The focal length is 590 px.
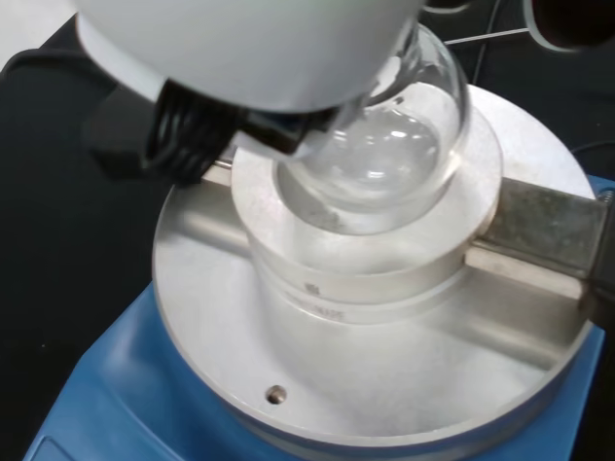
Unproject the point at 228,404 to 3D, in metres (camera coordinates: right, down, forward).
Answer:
(-0.022, 0.049, 0.169)

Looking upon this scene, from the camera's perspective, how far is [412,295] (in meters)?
0.163

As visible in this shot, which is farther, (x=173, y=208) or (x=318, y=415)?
(x=173, y=208)

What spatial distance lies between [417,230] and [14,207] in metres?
0.279

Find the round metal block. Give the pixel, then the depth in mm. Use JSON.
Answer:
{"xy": [387, 289], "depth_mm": 158}

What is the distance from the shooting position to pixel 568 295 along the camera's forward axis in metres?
0.154

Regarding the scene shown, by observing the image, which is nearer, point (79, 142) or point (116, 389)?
point (116, 389)

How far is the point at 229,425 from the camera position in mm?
194

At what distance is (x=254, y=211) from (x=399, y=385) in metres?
0.062

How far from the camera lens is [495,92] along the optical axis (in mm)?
348

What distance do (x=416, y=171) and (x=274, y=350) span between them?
6.5 cm

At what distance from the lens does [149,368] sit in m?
0.209

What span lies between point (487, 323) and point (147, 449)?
113mm

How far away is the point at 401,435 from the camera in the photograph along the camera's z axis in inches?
6.05

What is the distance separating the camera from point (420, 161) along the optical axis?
155mm

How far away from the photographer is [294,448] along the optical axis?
6.82 inches

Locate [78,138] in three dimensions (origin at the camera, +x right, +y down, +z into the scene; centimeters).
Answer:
(-14.4, -5.8, 37.8)
